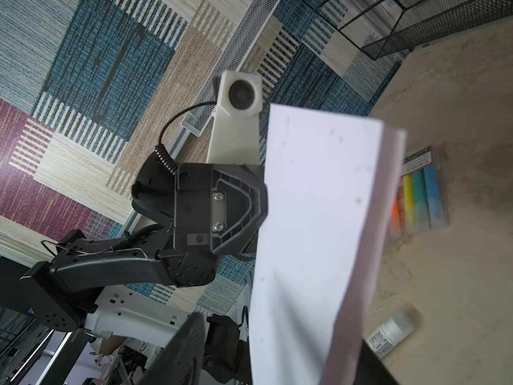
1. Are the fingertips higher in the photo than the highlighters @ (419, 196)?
no
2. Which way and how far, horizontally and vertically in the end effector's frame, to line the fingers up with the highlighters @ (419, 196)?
0.232m right; 0.083m down
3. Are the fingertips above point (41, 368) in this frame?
yes
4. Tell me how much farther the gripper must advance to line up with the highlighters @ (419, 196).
approx. 0.251m
